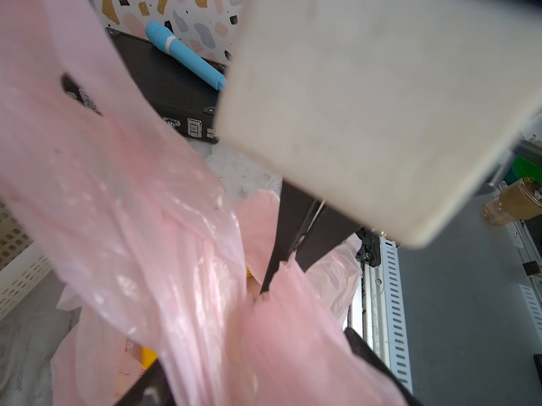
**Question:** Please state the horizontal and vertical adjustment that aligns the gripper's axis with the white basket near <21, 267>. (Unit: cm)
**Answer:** left: 25 cm, down: 6 cm

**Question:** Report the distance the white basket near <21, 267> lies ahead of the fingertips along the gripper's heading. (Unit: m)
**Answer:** approximately 0.12 m

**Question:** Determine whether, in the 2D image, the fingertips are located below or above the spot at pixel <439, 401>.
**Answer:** above

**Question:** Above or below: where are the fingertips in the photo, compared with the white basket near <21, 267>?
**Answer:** below

